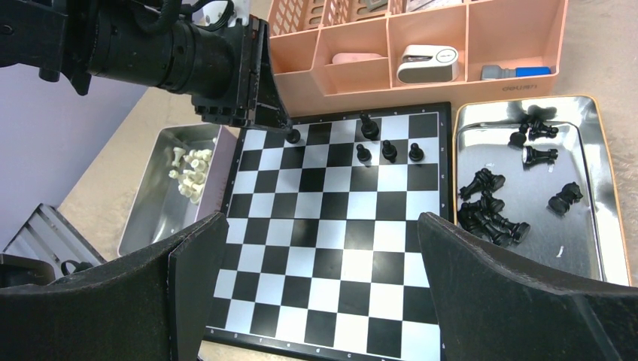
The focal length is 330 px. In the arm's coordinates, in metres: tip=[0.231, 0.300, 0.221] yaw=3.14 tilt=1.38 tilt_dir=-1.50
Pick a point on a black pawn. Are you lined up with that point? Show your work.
Black pawn: at (415, 153)
Spot straight below the gripper: (396, 287)
Error right in the image ≈ 0.037 m
Error up in the image ≈ 0.135 m
Image right, in the arm's axes = (cos(yaw), sin(yaw)) = (cos(3.14), sin(3.14)) = (-1.000, 0.002)
Image up, in the arm's axes = (-sin(yaw), cos(yaw)) = (-0.002, -1.000)
Move = error right * image right + error up * image up = 0.037 * (-1.000, 0.002) + 0.135 * (-0.002, -1.000) = (-0.037, -0.135) m
Target = tip + move = (0.231, 0.300) + (-0.037, -0.135) = (0.194, 0.165) m
Distance to move = sqrt((-0.037)^2 + (-0.135)^2) = 0.140 m
Lined up (within 0.02 m)? 0.140 >= 0.02, so no
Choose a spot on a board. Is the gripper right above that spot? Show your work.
Board: at (322, 289)
Spot straight below the gripper: (396, 287)
Error right in the image ≈ -0.075 m
Error up in the image ≈ 0.004 m
Image right, in the arm's axes = (cos(yaw), sin(yaw)) = (cos(3.14), sin(3.14)) = (-1.000, 0.002)
Image up, in the arm's axes = (-sin(yaw), cos(yaw)) = (-0.002, -1.000)
Move = error right * image right + error up * image up = -0.075 * (-1.000, 0.002) + 0.004 * (-0.002, -1.000) = (0.075, -0.004) m
Target = tip + move = (0.231, 0.300) + (0.075, -0.004) = (0.306, 0.296) m
Distance to move = sqrt(0.075^2 + (-0.004)^2) = 0.075 m
Lined up (within 0.02 m)? 0.075 >= 0.02, so no
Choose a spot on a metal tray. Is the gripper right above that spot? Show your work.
Metal tray: at (165, 212)
Spot straight below the gripper: (396, 287)
Error right in the image ≈ -0.320 m
Error up in the image ≈ 0.126 m
Image right, in the arm's axes = (cos(yaw), sin(yaw)) = (cos(3.14), sin(3.14)) = (-1.000, 0.002)
Image up, in the arm's axes = (-sin(yaw), cos(yaw)) = (-0.002, -1.000)
Move = error right * image right + error up * image up = -0.320 * (-1.000, 0.002) + 0.126 * (-0.002, -1.000) = (0.320, -0.127) m
Target = tip + move = (0.231, 0.300) + (0.320, -0.127) = (0.551, 0.173) m
Distance to move = sqrt(0.320^2 + (-0.127)^2) = 0.344 m
Lined up (within 0.02 m)? 0.344 >= 0.02, so no
